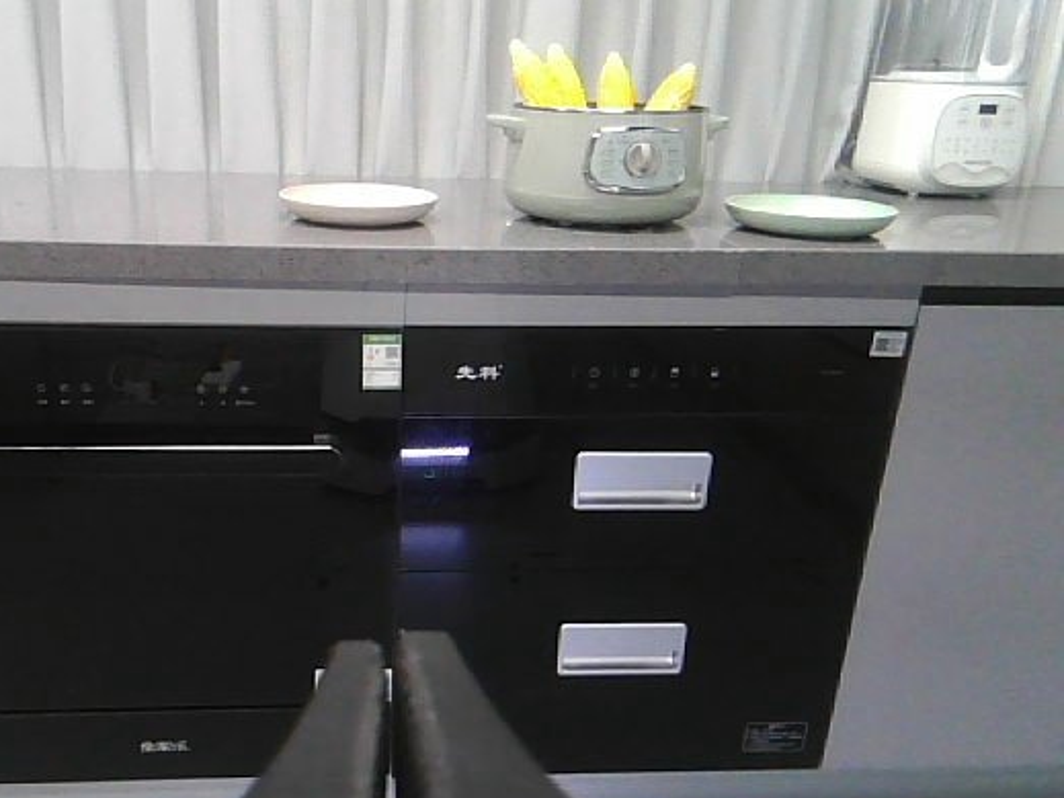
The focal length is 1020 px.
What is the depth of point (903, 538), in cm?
127.3
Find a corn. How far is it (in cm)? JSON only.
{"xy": [675, 93], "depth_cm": 126.3}
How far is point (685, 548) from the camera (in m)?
1.264
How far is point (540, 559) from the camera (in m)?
1.253
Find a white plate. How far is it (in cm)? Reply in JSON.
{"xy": [825, 220], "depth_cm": 115.3}
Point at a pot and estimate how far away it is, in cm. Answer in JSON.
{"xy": [583, 165], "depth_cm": 116.8}
